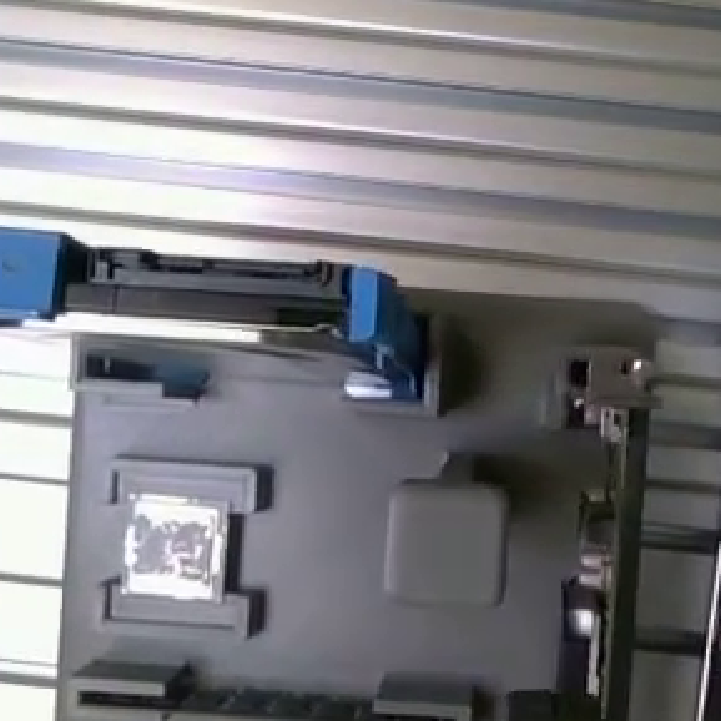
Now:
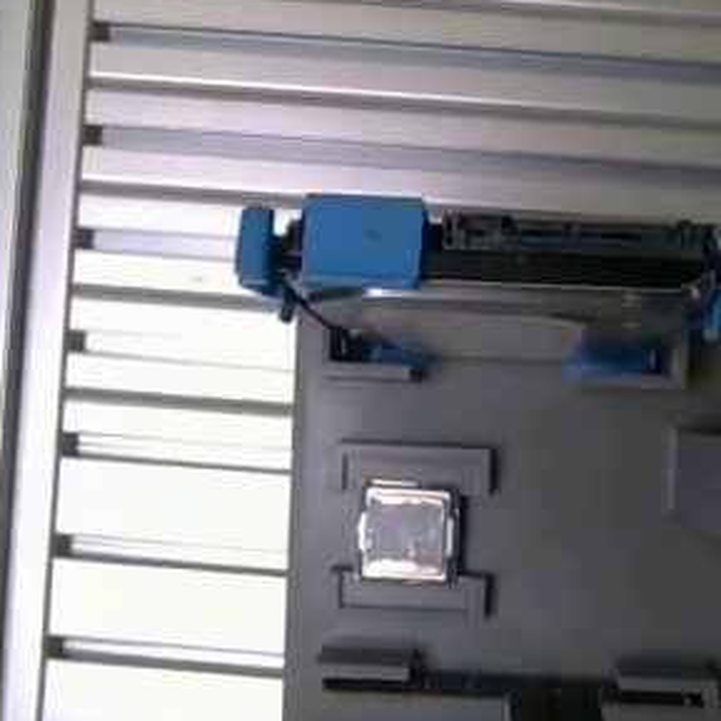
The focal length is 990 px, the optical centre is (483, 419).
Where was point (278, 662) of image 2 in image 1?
[51, 672]
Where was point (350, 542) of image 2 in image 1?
[118, 556]
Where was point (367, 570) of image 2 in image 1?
[133, 584]
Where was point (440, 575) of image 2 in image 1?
[206, 591]
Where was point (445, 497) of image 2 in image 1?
[213, 515]
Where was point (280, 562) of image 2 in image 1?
[57, 573]
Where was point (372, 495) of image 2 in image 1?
[140, 510]
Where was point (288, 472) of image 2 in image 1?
[67, 484]
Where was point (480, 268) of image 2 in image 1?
[119, 301]
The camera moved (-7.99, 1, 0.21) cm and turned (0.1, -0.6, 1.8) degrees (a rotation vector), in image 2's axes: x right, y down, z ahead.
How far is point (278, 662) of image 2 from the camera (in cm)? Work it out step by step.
Same point in image 1: (51, 672)
Lens distortion: small
With the camera's turn undone = (51, 672) rotated by (-0.1, 0.6, -1.8) degrees = (71, 686)
Disparity in x = 71 - 278 = -207 px
Pixels from centre = 71 - 483 = -412 px
Depth = (focal length · move right - pixels from centre · move ahead) / disparity = (990 · (-7.99) - (-412) · 0.21) / (-207) = (-7910.1 - (-86.52)) / (-207) = -7823.58 / (-207) = 37.8 cm
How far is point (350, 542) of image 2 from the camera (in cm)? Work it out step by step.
Same point in image 1: (118, 556)
Lens distortion: small
With the camera's turn undone = (118, 556) rotated by (-0.1, 0.6, -1.8) degrees = (134, 568)
Disparity in x = 134 - 350 = -216 px
Pixels from centre = 134 - 483 = -349 px
Depth = (focal length · move right - pixels from centre · move ahead) / disparity = (990 · (-7.99) - (-349) · 0.21) / (-216) = (-7910.1 - (-73.29)) / (-216) = -7836.81 / (-216) = 36.3 cm
